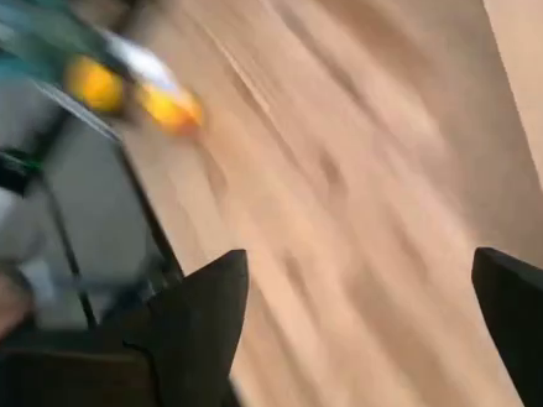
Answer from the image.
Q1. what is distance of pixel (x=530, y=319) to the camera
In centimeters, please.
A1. Around 7.5 centimeters.

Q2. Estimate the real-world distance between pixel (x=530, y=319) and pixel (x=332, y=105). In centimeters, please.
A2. Around 36.5 centimeters.

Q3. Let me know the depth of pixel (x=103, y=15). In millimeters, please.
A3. Around 665 millimeters.

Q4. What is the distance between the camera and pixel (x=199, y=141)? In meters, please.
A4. Around 0.541 meters.

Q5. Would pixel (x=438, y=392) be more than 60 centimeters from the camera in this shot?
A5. Nope.

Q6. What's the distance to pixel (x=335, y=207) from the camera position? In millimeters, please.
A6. Around 409 millimeters.

